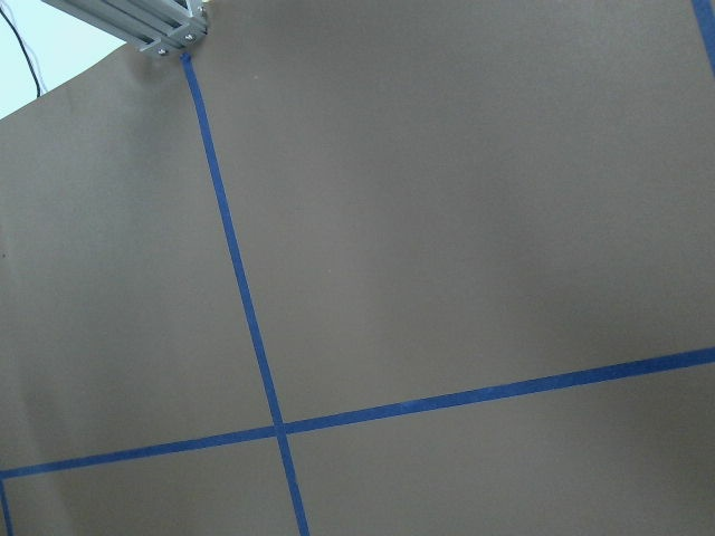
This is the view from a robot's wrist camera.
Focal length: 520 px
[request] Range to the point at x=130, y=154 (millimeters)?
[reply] The camera is 521 millimeters from the point at x=130, y=154.
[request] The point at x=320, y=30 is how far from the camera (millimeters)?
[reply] Approximately 441 millimeters.
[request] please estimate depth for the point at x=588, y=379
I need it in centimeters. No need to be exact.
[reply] It's 37 centimeters away.
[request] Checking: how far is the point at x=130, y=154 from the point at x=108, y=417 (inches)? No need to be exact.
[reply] Somewhere around 11 inches.
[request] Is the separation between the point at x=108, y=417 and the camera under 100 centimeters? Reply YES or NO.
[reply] YES
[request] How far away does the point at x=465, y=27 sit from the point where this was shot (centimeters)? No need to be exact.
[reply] 40 centimeters or so.
